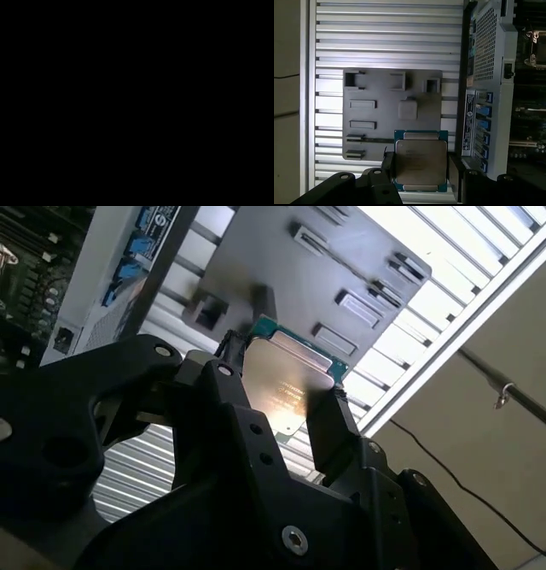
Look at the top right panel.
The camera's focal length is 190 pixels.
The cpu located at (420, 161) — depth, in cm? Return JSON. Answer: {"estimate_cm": 15.7}
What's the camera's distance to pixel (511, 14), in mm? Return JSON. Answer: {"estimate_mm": 251}
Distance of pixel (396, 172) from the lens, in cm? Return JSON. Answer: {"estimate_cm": 15.7}
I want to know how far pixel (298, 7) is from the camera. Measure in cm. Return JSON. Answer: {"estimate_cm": 121.8}
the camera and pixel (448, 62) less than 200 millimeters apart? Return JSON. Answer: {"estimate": false}
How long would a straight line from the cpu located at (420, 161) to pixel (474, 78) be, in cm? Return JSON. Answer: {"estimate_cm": 23.9}
